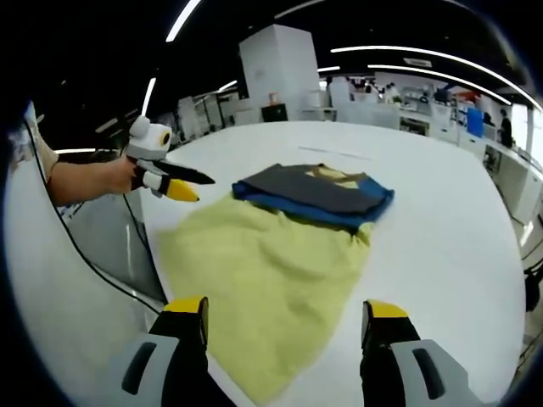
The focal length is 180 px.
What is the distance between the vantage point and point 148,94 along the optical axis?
3278 millimetres

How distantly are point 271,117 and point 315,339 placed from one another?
3.13 meters

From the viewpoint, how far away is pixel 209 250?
0.27 metres

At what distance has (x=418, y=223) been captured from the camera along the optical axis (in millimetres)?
228

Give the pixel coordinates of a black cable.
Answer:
(86, 262)

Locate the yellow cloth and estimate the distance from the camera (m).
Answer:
(263, 254), 0.237 m

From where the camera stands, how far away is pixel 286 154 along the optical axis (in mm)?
577

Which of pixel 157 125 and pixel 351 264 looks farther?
pixel 157 125

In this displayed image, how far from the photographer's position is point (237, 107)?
422.6cm

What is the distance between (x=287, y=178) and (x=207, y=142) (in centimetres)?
118.1

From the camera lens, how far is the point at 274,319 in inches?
6.45

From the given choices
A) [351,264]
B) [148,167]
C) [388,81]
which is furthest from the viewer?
[388,81]

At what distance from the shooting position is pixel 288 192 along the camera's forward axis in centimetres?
33.7

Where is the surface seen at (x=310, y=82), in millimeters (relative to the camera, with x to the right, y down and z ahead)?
(547, -2453, 2579)

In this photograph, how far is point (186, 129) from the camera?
457.6 cm

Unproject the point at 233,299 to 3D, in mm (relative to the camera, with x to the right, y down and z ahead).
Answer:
(-54, 97, 190)

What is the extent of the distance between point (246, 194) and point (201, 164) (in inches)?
18.37

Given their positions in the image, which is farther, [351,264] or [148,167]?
[148,167]

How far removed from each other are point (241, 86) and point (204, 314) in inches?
158.83
